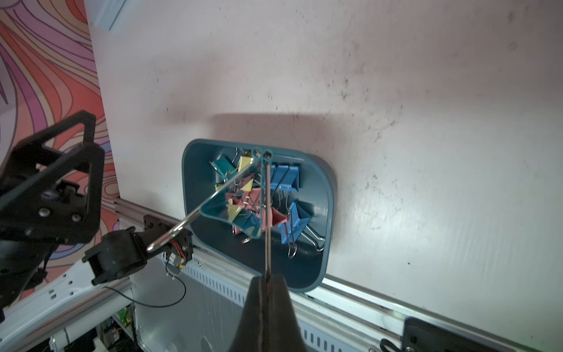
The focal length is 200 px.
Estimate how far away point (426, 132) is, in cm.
20.0
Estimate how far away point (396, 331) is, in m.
0.253
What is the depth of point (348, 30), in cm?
22.1
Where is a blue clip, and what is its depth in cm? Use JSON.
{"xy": [284, 174], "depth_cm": 27.9}
